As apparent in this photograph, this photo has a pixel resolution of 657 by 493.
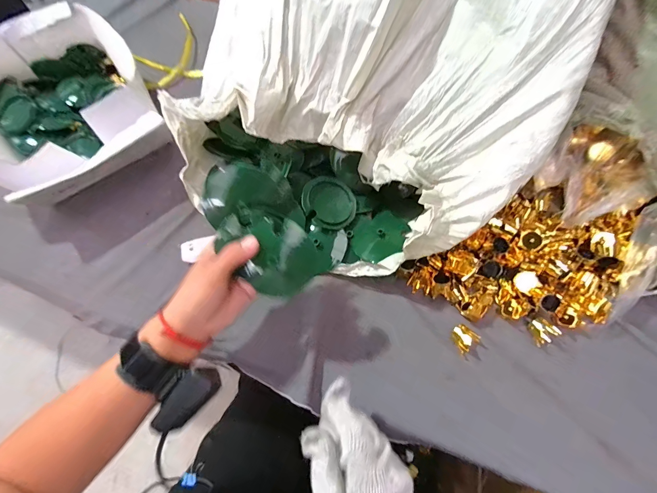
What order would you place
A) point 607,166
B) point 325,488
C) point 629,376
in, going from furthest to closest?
1. point 607,166
2. point 629,376
3. point 325,488

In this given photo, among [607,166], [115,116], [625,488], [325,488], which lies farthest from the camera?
[115,116]

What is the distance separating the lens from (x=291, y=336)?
0.39 metres

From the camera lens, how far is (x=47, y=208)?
0.48 metres

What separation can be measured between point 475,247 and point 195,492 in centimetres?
51.5

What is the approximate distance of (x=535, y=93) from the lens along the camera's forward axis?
337mm

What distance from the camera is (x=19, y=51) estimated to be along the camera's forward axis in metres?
0.54

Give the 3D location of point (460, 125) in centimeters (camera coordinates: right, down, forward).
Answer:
(15.2, -13.9, 36.4)

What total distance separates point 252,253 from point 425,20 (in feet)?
1.14

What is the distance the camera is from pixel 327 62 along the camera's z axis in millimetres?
380

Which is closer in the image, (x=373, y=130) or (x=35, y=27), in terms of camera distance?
(x=373, y=130)

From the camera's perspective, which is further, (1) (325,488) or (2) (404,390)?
(2) (404,390)

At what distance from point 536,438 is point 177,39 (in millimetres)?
1006

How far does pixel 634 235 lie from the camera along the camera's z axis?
1.240 ft

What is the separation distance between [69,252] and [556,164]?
0.67m

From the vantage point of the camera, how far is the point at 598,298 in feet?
1.24

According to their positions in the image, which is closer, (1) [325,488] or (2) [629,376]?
(1) [325,488]

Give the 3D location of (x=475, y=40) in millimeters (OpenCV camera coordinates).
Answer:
(172, -240, 370)

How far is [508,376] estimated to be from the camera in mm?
365

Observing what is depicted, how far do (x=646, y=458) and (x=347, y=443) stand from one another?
32.3cm

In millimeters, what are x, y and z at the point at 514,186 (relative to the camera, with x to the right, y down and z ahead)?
(199, -64, 338)

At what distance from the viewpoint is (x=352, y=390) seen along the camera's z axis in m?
0.37

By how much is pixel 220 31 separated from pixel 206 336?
0.40 metres
